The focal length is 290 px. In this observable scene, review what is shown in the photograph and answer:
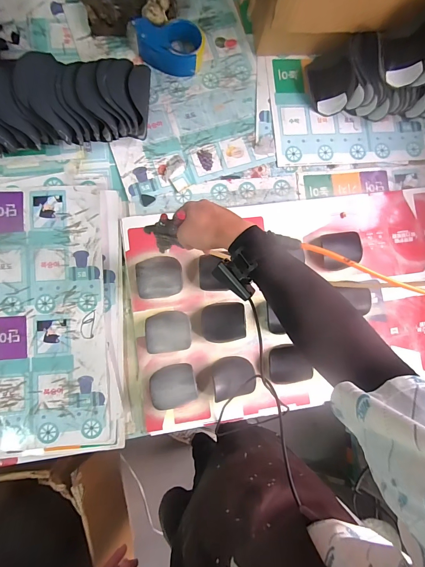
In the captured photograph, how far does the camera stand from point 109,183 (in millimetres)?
649

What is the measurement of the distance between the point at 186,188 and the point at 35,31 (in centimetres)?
50.0

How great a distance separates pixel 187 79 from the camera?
27.53 inches

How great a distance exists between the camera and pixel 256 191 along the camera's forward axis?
2.288 ft

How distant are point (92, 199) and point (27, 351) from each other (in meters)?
0.343

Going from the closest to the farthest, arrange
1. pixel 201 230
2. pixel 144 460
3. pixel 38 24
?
pixel 201 230, pixel 38 24, pixel 144 460

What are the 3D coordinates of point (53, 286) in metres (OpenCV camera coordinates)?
(-0.332, 0.006, 0.615)

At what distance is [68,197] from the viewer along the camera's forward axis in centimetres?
62.5

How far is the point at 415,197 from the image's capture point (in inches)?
29.16

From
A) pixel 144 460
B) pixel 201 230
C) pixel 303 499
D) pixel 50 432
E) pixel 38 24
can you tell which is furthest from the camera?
pixel 144 460

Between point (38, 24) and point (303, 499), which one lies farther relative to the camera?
point (38, 24)

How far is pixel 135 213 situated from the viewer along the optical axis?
651 millimetres

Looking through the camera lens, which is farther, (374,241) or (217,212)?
(374,241)

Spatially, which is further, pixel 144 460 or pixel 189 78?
pixel 144 460

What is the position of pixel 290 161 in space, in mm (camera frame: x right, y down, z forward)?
(186, -293, 705)

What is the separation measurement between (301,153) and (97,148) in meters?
0.473

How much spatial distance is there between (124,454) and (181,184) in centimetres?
129.5

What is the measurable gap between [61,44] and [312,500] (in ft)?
3.417

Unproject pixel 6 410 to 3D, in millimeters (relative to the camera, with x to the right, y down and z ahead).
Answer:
(-416, 257, 594)

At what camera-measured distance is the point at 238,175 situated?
0.691 m

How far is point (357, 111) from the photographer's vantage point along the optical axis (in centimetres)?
73.1

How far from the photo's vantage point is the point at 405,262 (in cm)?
72.4

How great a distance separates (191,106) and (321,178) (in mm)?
354
